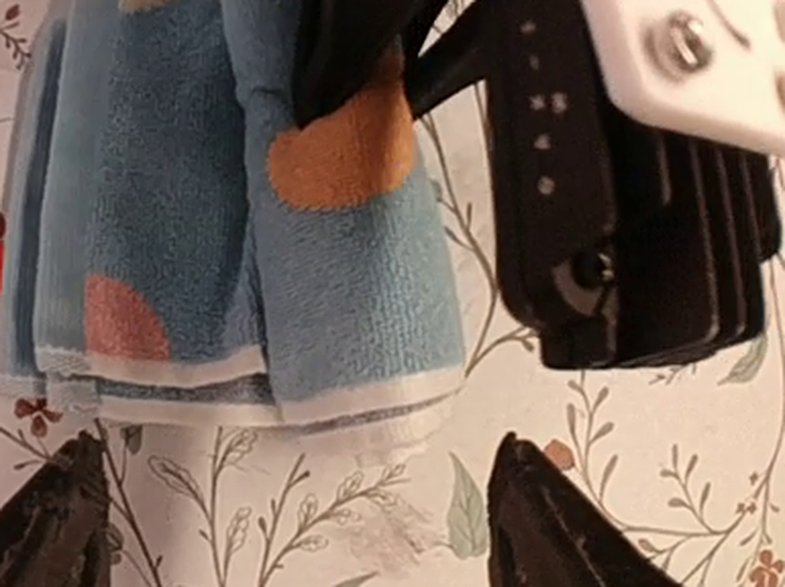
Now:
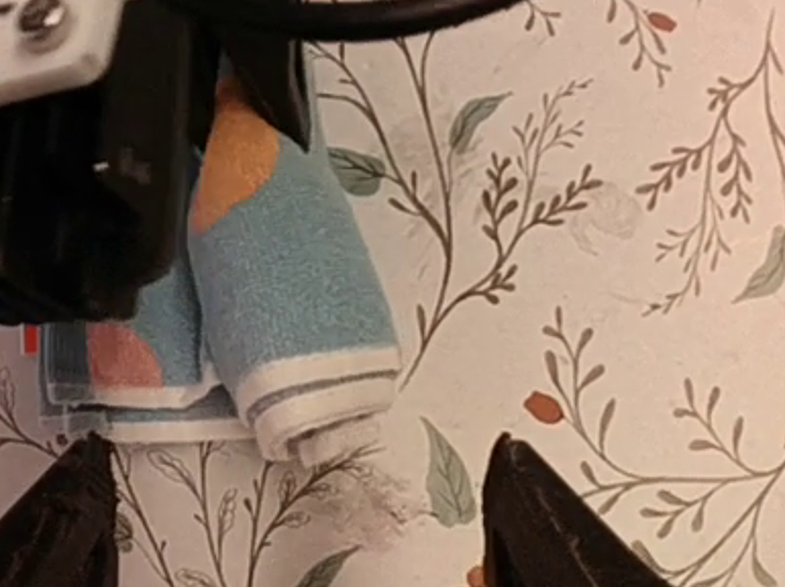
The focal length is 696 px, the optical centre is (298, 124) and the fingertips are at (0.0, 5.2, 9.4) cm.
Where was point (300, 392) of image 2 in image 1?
[394, 415]
